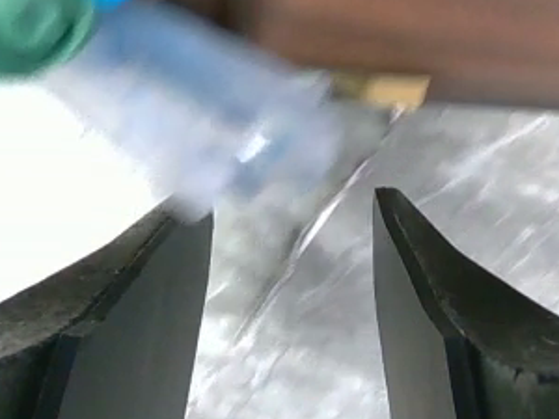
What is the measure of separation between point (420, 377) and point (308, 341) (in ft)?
0.370

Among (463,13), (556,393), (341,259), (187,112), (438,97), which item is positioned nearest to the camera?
(556,393)

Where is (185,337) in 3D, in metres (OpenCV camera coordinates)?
(-0.016, 0.021, 0.128)

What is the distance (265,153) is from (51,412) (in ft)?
0.097

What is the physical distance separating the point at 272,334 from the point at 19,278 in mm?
64

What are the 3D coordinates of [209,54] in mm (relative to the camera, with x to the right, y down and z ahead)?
(-7, -15, 68)

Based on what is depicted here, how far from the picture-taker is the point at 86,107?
0.070 m

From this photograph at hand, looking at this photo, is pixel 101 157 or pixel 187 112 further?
pixel 101 157

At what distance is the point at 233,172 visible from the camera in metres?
0.063

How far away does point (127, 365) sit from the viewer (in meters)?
0.092

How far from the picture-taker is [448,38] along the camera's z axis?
0.290ft

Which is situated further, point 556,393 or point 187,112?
point 187,112

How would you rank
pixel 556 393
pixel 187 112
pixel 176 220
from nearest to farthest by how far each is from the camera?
pixel 556 393 → pixel 187 112 → pixel 176 220

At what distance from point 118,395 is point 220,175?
3.7cm

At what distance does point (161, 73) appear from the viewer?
0.220ft

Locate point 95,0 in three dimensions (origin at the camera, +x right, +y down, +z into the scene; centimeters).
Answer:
(-1.7, -1.9, 6.6)

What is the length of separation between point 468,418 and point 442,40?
1.88 inches

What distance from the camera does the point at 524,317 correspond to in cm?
8.4

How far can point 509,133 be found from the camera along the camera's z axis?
184 mm

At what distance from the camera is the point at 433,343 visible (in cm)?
7.7

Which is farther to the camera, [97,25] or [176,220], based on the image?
[176,220]

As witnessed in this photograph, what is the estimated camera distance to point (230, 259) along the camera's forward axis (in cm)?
18.8

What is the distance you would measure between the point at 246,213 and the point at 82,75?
0.383 feet
